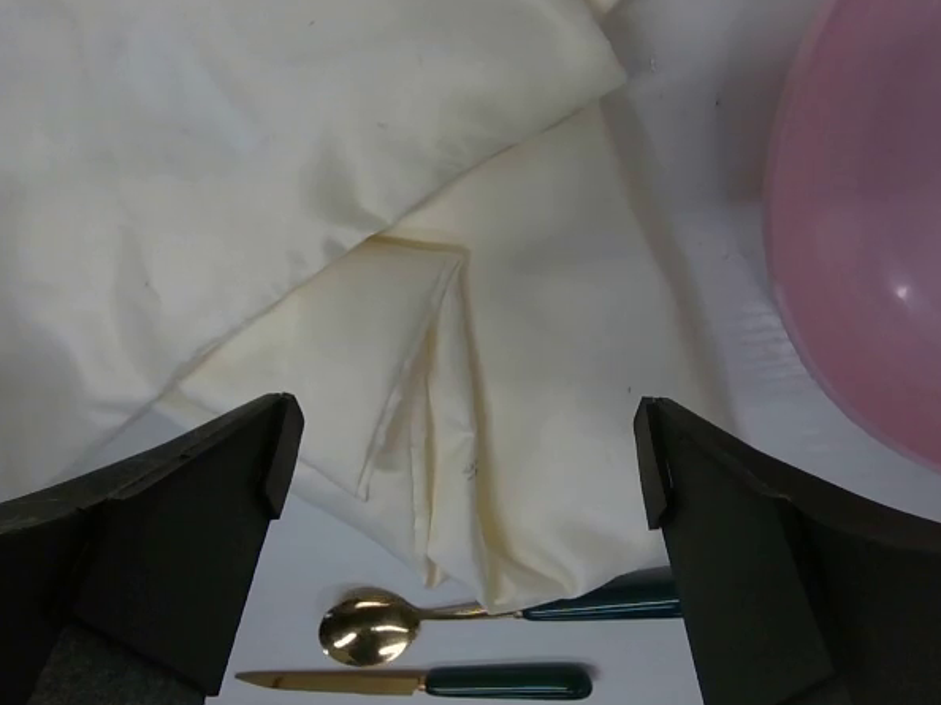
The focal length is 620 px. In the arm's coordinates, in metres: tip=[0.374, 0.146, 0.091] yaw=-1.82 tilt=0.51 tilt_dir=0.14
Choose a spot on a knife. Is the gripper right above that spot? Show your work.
Knife: pixel (426, 683)
Going straight down, the gripper lands at: (516, 306)
Gap right in the picture ≈ -0.042 m
Gap up in the picture ≈ -0.206 m
Picture right, in the arm's axes = (cos(yaw), sin(yaw)) = (cos(-1.82), sin(-1.82)) = (-0.247, -0.969)
Picture up, in the arm's axes = (-sin(yaw), cos(yaw)) = (0.969, -0.247)
Move = gap right × picture right + gap up × picture up = -0.042 × (-0.247, -0.969) + (-0.206) × (0.969, -0.247) = (-0.189, 0.092) m
New position = tip + move = (0.374, 0.146) + (-0.189, 0.092) = (0.185, 0.238) m
Length of the move = √((-0.189)² + 0.092²) = 0.210 m
Lined up (within 0.02 m)? 0.210 ≥ 0.02, so no
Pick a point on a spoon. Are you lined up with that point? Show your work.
Spoon: pixel (373, 624)
Going straight down, the gripper lands at: (516, 306)
Gap right in the picture ≈ -0.065 m
Gap up in the picture ≈ -0.164 m
Picture right, in the arm's axes = (cos(yaw), sin(yaw)) = (cos(-1.82), sin(-1.82)) = (-0.247, -0.969)
Picture up, in the arm's axes = (-sin(yaw), cos(yaw)) = (0.969, -0.247)
Move = gap right × picture right + gap up × picture up = -0.065 × (-0.247, -0.969) + (-0.164) × (0.969, -0.247) = (-0.143, 0.103) m
New position = tip + move = (0.374, 0.146) + (-0.143, 0.103) = (0.231, 0.249) m
Length of the move = √((-0.143)² + 0.103²) = 0.176 m
Lined up (within 0.02 m)? 0.176 ≥ 0.02, so no
